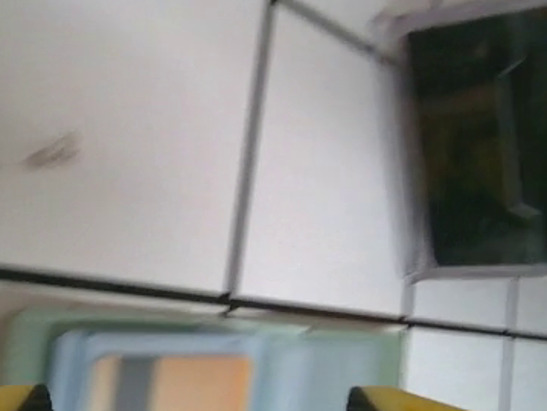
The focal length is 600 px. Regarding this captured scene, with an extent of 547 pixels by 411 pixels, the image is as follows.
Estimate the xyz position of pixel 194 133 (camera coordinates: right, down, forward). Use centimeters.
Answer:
(-2.3, -2.1, 17.2)

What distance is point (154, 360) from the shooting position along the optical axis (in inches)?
6.22

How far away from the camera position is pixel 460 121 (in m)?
0.237

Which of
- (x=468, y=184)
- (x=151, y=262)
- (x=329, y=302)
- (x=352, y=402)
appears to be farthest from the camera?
(x=468, y=184)

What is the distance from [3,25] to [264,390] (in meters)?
0.129

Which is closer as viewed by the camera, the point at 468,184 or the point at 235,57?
the point at 235,57

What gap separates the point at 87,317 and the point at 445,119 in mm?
156

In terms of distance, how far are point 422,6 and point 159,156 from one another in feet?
0.512

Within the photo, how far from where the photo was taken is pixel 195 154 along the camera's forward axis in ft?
0.565

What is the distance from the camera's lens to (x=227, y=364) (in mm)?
176

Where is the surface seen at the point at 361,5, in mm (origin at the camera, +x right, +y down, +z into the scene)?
(33, -76, 232)

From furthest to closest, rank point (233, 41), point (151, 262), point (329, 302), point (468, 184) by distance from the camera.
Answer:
point (468, 184) → point (329, 302) → point (233, 41) → point (151, 262)

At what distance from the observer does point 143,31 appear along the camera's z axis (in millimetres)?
159

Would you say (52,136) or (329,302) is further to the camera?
(329,302)

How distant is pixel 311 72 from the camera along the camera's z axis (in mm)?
211

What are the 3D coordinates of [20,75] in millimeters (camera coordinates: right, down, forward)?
(-59, -30, 133)

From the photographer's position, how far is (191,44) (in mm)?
171

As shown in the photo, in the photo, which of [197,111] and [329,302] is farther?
[329,302]

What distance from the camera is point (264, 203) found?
193mm

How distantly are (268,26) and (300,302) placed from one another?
92mm

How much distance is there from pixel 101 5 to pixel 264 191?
7.6 cm

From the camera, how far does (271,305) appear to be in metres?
0.196

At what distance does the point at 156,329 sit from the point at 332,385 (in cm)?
7.9
